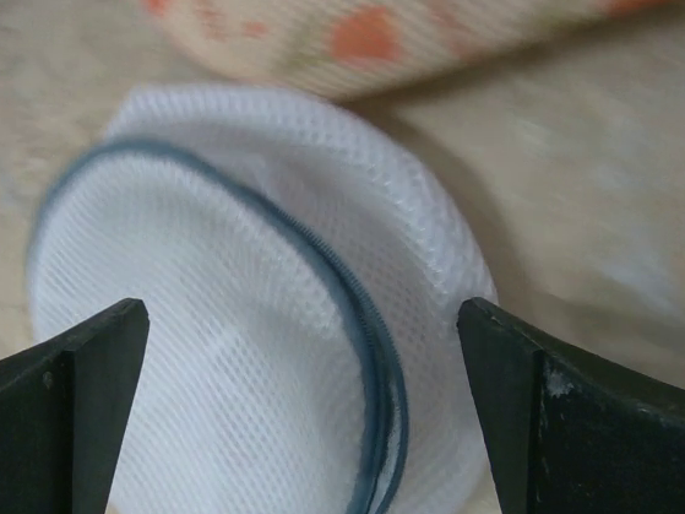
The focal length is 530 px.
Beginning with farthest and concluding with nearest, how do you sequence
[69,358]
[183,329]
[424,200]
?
1. [183,329]
2. [424,200]
3. [69,358]

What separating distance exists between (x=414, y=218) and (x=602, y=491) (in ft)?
0.273

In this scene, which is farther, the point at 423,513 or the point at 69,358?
the point at 423,513

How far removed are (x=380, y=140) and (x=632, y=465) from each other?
105 millimetres

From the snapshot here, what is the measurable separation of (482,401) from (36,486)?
100 mm

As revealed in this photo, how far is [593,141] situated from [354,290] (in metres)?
0.081

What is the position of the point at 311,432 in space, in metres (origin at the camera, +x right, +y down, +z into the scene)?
(-0.009, 0.052, 0.157)

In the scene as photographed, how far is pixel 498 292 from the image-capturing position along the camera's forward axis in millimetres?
171

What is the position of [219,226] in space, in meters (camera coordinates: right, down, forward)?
(-0.037, -0.009, 0.156)

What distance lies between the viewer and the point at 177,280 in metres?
0.170

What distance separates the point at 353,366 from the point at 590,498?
7.0 cm

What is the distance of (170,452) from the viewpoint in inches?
7.14

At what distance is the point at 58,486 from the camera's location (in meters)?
0.093

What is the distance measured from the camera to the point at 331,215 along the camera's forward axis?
0.497 feet

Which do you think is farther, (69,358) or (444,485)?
(444,485)

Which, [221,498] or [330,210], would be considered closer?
[330,210]

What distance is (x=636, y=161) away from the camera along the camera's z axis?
15.1 centimetres

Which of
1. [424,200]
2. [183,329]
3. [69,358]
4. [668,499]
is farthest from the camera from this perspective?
[183,329]

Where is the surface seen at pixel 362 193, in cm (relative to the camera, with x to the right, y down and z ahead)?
(0.5, -1.8, 15.2)

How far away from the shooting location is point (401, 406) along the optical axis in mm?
150

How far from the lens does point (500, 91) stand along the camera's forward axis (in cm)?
16.6

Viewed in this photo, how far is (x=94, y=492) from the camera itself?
111 millimetres

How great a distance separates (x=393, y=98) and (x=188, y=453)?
14.1 cm
